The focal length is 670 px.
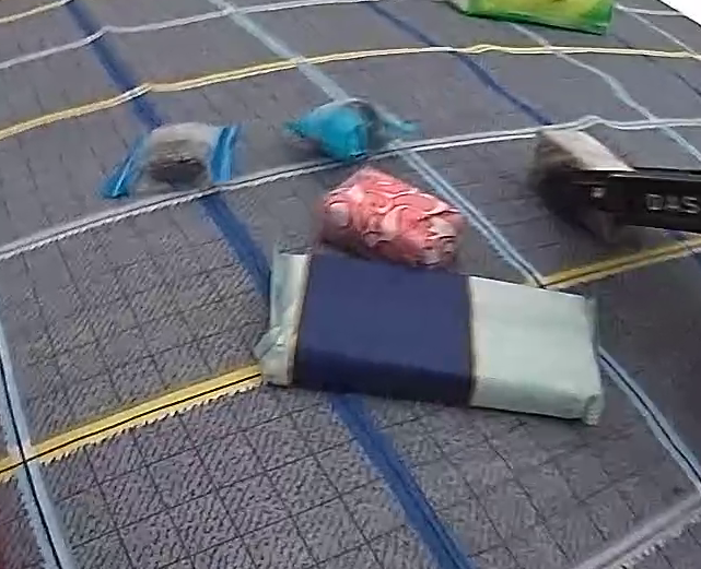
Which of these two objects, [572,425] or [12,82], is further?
[12,82]

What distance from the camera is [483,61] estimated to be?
44.5cm

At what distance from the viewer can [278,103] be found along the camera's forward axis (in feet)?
1.203

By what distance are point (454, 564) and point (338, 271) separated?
0.366ft

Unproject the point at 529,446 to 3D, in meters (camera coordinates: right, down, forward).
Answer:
(0.060, 0.052, 0.215)

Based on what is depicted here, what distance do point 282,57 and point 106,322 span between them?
0.241 meters

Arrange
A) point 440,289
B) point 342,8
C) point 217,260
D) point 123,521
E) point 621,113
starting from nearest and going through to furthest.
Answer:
1. point 123,521
2. point 440,289
3. point 217,260
4. point 621,113
5. point 342,8

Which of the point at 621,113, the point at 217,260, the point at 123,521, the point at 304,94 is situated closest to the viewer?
the point at 123,521

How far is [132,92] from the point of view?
37.0cm

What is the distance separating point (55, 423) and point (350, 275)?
11.4cm

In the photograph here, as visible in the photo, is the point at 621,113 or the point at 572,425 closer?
the point at 572,425

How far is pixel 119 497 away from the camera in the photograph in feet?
0.612

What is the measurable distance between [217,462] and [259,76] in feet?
0.864

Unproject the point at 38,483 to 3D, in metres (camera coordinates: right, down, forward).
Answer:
(-0.098, 0.057, 0.188)

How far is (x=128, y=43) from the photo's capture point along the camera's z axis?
0.426 metres

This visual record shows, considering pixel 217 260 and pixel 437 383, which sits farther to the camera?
pixel 217 260

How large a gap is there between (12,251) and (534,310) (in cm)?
21.3

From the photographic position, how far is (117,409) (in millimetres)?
210

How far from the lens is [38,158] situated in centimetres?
31.7

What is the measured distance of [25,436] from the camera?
200 mm

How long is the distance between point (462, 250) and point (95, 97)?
9.06 inches

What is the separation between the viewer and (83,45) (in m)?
0.425

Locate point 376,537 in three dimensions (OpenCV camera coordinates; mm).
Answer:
(8, 73, 185)
